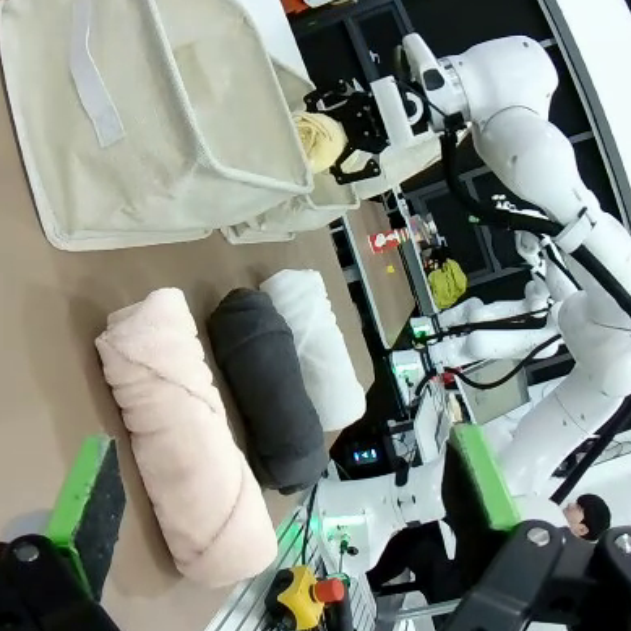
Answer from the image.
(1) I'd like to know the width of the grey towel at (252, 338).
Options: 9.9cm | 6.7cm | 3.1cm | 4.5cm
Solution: 6.7cm
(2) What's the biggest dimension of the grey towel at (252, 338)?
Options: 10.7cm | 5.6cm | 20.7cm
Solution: 20.7cm
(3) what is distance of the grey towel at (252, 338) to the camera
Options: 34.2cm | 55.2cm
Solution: 55.2cm
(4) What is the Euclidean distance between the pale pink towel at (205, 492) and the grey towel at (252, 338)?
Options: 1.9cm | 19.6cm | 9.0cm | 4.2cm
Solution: 19.6cm
